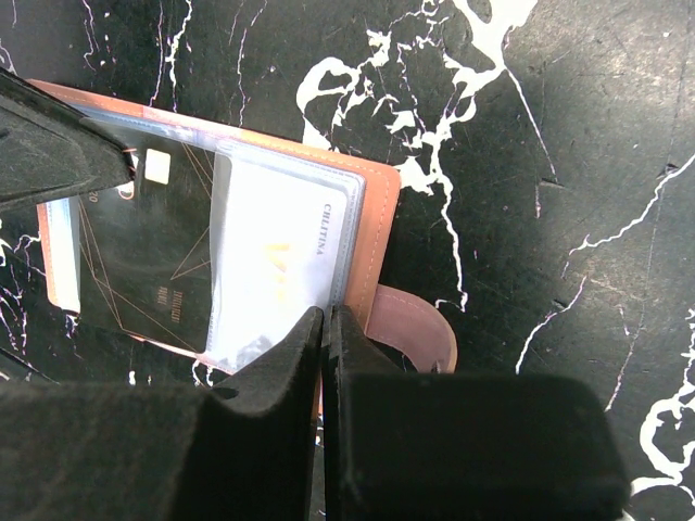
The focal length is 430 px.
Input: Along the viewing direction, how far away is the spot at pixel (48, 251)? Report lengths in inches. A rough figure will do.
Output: Roughly 8 inches
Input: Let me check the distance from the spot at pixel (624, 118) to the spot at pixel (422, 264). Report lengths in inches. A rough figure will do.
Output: Roughly 3 inches
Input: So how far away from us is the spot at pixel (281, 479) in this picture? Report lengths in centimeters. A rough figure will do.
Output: Roughly 6 centimeters
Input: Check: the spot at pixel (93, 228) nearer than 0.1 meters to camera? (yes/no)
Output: No
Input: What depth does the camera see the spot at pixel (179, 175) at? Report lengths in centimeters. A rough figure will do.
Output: Roughly 15 centimeters
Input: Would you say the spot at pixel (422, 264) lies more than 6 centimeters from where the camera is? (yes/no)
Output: Yes
